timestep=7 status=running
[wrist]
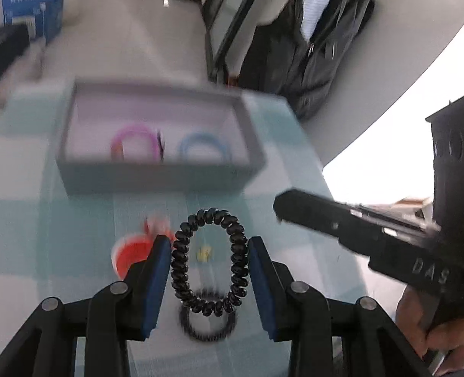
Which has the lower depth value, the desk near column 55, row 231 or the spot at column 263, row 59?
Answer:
the desk near column 55, row 231
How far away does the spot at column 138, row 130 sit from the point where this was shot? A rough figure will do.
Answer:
9 inches
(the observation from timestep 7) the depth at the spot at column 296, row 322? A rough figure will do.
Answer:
3 inches
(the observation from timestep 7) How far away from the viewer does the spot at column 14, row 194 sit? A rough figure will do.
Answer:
6 inches
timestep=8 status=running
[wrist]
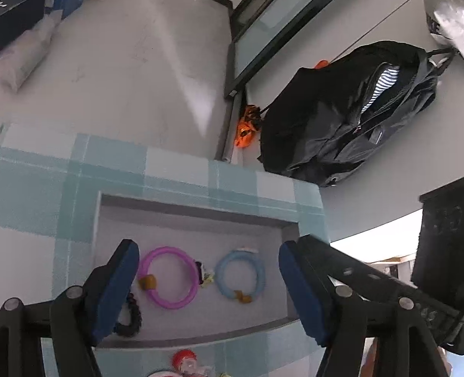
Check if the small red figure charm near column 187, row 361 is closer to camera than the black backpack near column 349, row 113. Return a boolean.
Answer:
true
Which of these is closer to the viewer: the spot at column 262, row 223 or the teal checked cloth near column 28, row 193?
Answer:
the teal checked cloth near column 28, row 193
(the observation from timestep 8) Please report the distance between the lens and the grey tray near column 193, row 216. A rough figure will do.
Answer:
7 inches
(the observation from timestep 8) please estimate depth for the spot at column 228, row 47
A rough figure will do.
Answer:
52 inches
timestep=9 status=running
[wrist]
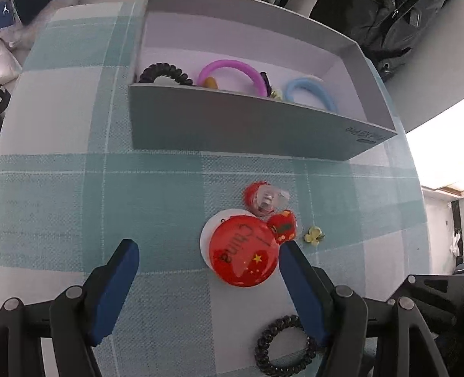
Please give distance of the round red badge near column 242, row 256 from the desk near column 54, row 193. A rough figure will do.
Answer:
5 inches
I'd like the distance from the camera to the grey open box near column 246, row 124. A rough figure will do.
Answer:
5 inches
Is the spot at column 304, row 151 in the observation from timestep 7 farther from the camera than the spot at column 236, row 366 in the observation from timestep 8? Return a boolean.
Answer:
true
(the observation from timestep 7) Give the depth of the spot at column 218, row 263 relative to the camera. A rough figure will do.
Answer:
9 inches
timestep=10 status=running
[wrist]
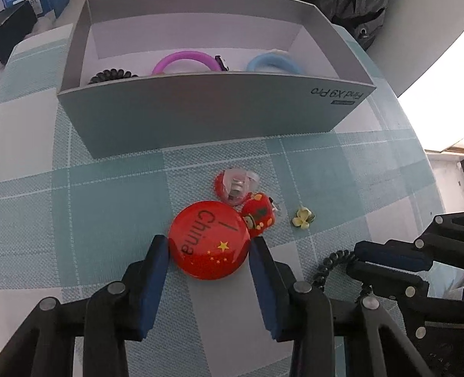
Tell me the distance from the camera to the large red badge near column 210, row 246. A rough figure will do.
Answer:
4 inches
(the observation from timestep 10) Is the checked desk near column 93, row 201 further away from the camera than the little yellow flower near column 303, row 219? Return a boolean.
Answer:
false
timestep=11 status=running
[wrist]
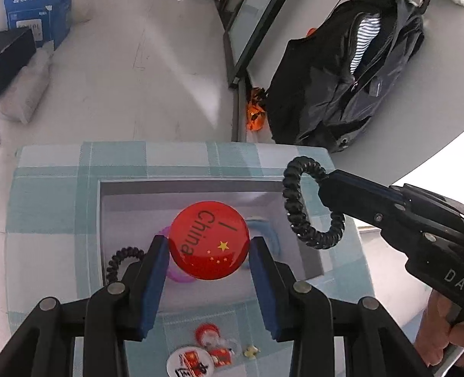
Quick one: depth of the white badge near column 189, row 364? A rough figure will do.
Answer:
6 inches
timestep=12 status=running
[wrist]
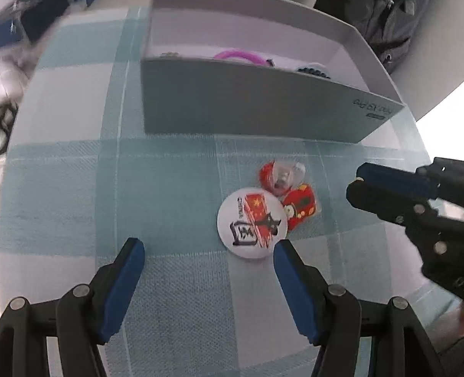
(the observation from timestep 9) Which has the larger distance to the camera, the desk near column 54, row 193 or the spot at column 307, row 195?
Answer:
the spot at column 307, row 195
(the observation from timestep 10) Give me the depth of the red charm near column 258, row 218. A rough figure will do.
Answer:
5 inches
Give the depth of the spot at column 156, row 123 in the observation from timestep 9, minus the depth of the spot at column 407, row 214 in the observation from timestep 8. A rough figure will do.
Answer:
-11 inches
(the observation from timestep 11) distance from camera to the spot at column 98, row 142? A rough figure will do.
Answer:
9 inches
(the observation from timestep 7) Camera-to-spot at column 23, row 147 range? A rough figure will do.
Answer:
7 inches
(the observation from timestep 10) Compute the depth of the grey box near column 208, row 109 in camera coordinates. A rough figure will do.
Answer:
4 inches
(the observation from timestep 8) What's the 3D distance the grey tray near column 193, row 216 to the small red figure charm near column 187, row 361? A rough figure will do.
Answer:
5 inches
